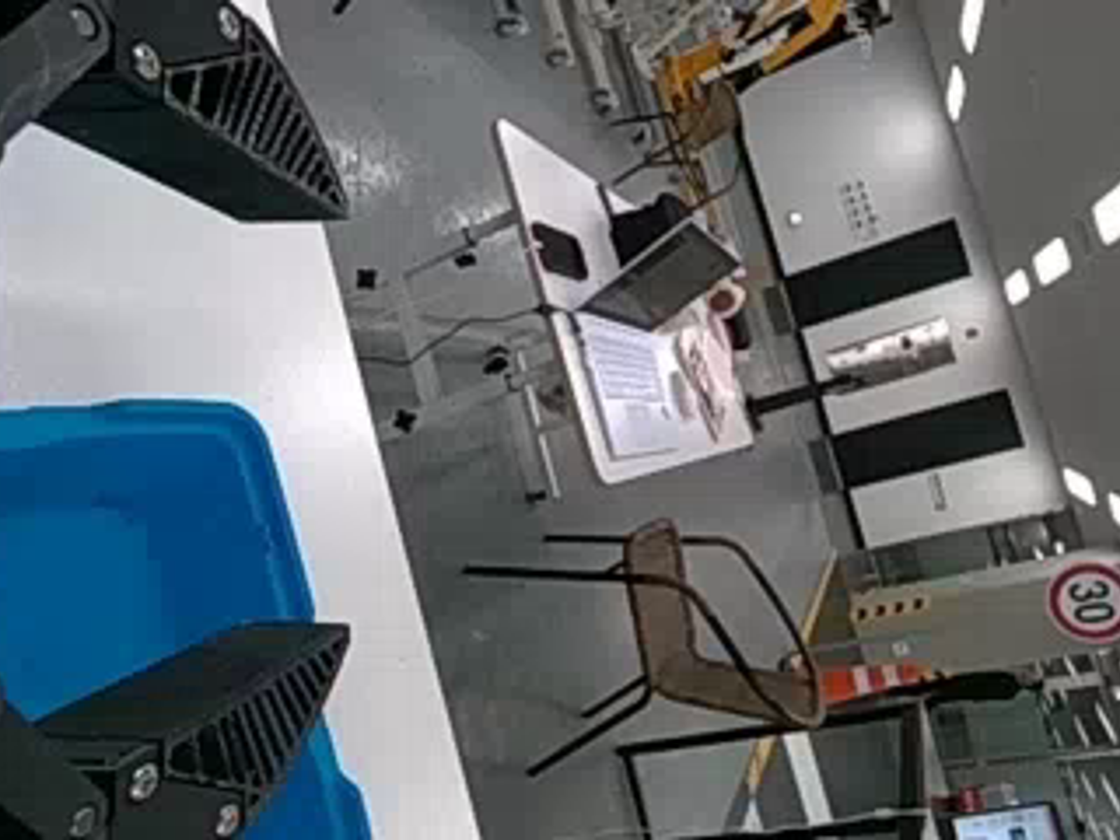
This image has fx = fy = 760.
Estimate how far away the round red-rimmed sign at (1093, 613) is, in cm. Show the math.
True size ~ 43.7 cm
Endpoints: (1093, 565), (1093, 642)
Size in pixels = 642 - 565 = 77 px
Distance = focal length * true size / size in pixels = 760 * 43.7 / 77 = 431.3 cm
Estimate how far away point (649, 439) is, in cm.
135.2
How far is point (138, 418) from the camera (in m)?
0.334
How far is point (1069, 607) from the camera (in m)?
4.247
